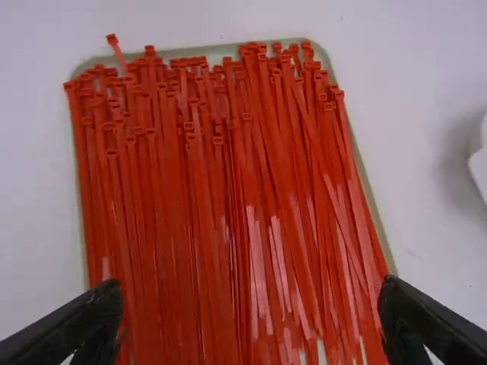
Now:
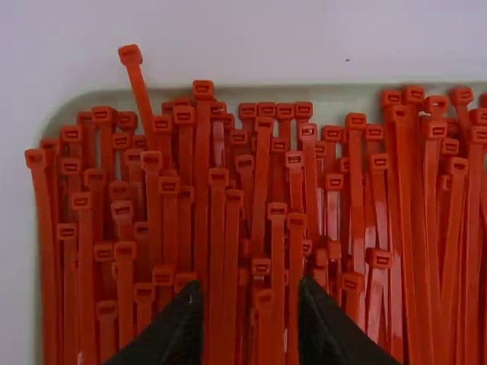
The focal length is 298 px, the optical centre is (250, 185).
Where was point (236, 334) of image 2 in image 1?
[179, 157]
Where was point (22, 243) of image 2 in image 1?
[62, 132]
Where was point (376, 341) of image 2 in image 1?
[250, 153]
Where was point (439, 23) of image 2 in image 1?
[265, 18]
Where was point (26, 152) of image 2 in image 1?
[63, 83]
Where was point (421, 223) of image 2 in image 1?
[265, 100]
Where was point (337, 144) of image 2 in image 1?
[222, 74]
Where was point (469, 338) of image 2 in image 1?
[296, 148]
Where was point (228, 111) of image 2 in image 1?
[164, 62]
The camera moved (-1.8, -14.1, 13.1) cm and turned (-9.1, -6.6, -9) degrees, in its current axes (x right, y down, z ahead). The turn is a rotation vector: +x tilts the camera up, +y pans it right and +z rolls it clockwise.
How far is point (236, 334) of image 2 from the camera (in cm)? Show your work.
Same point in image 1: (179, 157)
Lens distortion: small
Corrected for the turn = (179, 157) rotated by (9.1, 6.6, 9) degrees = (222, 101)
Shift in y = 101 - 334 = -233 px
Pixels from centre = 101 - 185 = -84 px
Depth = (focal length × move down - pixels from centre × move ahead) / shift = (298 × (-14.1) - (-84) × 13.1) / (-233) = (-4201.8 - (-1100.4)) / (-233) = -3101.4 / (-233) = 13.3 cm
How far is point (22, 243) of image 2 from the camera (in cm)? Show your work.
Same point in image 1: (62, 132)
Lens distortion: small
Corrected for the turn = (62, 132) rotated by (9.1, 6.6, 9) degrees = (113, 60)
Shift in y = 60 - 243 = -183 px
Pixels from centre = 60 - 185 = -125 px
Depth = (focal length × move down - pixels from centre × move ahead) / shift = (298 × (-14.1) - (-125) × 13.1) / (-183) = (-4201.8 - (-1637.5)) / (-183) = -2564.3 / (-183) = 14.0 cm
